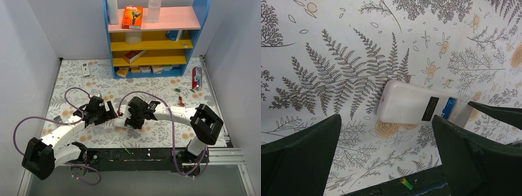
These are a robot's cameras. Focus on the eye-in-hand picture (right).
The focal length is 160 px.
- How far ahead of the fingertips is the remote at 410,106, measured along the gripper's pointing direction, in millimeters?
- 43 millimeters.
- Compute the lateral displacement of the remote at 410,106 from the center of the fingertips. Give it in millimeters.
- Looks like 29 millimeters right.
